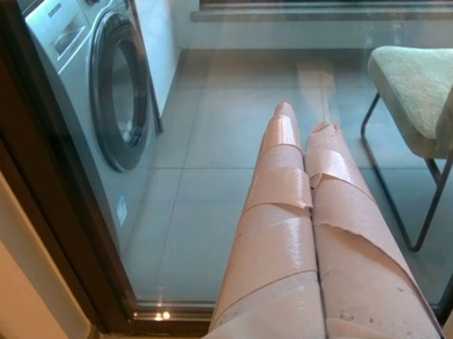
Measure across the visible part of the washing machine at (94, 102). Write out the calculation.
Physical span ≈ 17.2 cm
Edge pixels: (62, 115), (149, 81)
Apparent span = sqrt((149 - 62)^2 + (115 - 81)^2) = 93 px
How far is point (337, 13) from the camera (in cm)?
69.0
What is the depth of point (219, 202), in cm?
102.5
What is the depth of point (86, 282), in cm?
109.2
